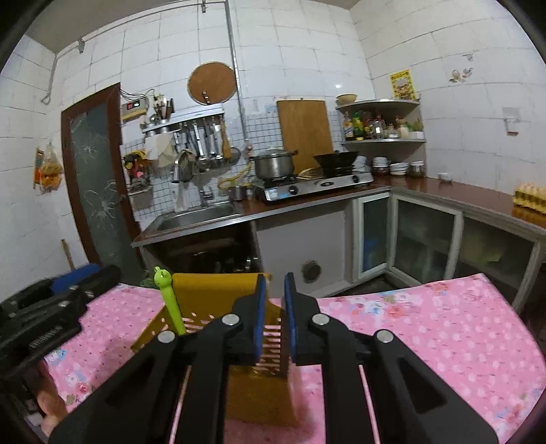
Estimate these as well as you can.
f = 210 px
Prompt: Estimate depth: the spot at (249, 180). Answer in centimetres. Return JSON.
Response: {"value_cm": 150}

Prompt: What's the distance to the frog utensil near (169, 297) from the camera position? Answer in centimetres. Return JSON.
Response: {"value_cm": 19}

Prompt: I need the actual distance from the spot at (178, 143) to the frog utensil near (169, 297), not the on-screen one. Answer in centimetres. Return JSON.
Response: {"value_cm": 136}

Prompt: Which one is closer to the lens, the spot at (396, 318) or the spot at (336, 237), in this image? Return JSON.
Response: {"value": "spot at (396, 318)"}

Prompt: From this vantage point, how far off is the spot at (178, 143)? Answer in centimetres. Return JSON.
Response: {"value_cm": 127}

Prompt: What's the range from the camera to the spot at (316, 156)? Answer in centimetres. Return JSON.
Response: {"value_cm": 130}

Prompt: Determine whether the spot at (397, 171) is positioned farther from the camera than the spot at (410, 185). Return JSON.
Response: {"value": true}

